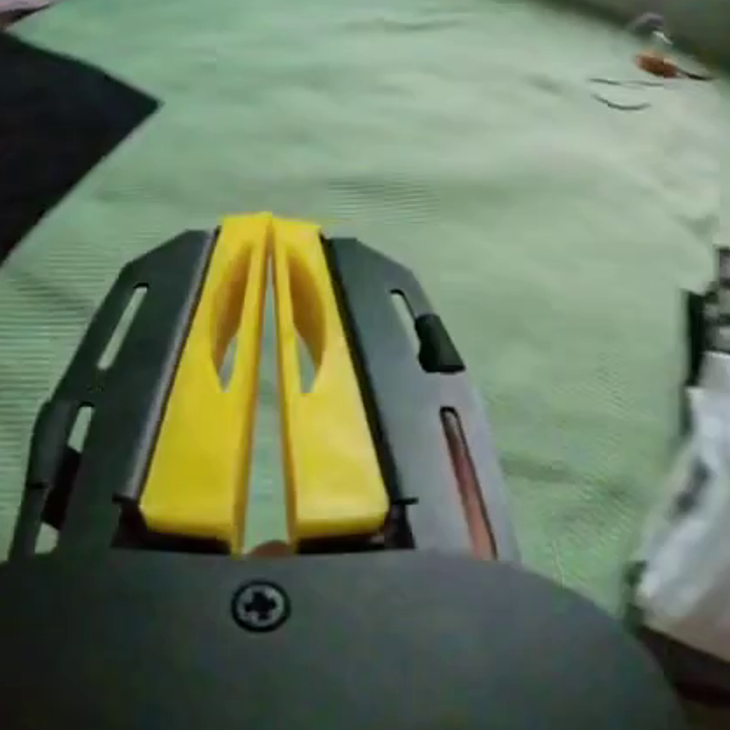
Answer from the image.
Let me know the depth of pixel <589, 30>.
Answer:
92.0 cm
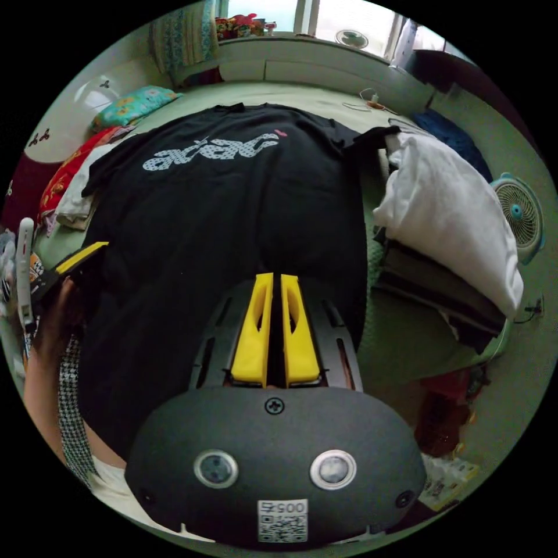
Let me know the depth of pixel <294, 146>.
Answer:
22.0 cm
